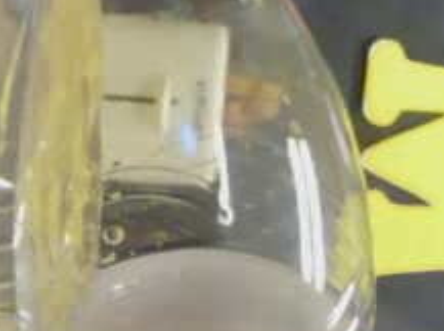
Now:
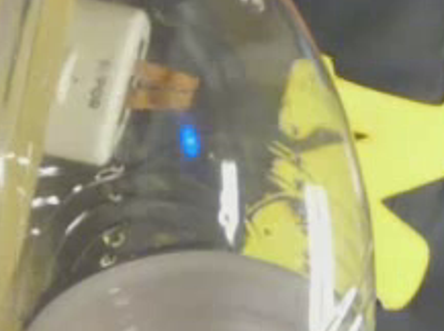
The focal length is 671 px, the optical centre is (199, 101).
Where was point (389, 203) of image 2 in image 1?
out of view
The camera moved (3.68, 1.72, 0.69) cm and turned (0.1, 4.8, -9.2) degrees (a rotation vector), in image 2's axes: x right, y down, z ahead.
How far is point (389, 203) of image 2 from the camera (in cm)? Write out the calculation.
Same point in image 1: out of view, so can't triangulate
Depth ≈ 89.8 cm
